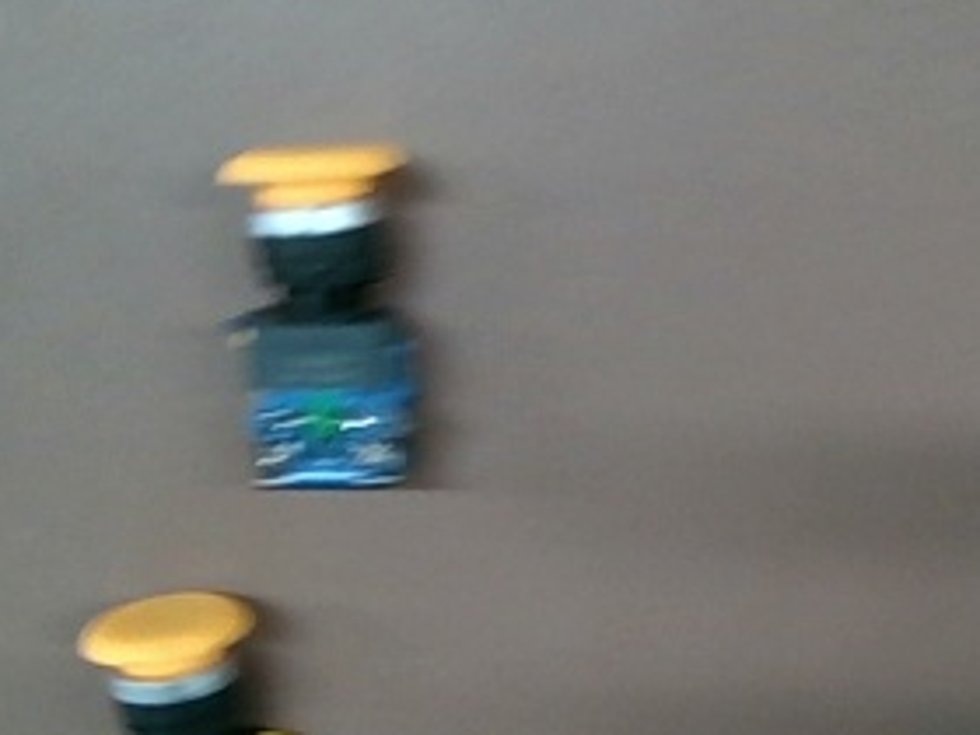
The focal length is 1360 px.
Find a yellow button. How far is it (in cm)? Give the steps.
Location: (180, 635)
Endpoints: (78, 652), (254, 622)
Size in the image = √((254 - 78)² + (652 - 622)²) = 179 px
Actual size ≈ 4.2 cm
Distance = focal length · actual size / size in the image = 1360 · 4.2 / 179 = 31.9 cm
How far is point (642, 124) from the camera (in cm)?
33.0
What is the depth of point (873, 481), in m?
0.346
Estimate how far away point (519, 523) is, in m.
0.352
